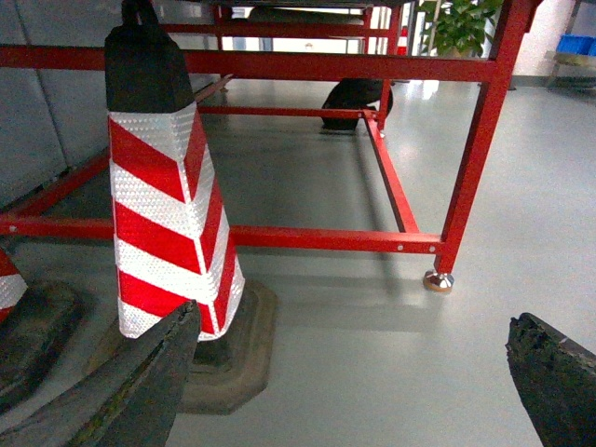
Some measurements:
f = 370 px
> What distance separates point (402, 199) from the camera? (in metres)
About 1.119 meters.
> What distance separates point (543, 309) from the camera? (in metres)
About 0.922 meters.
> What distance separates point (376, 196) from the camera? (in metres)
About 1.461 meters.
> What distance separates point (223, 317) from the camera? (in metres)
About 0.708 meters.
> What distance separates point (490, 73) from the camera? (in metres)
About 0.704 meters.
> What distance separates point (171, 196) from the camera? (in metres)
About 0.577 meters.
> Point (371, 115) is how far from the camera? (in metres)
1.970 meters or so.
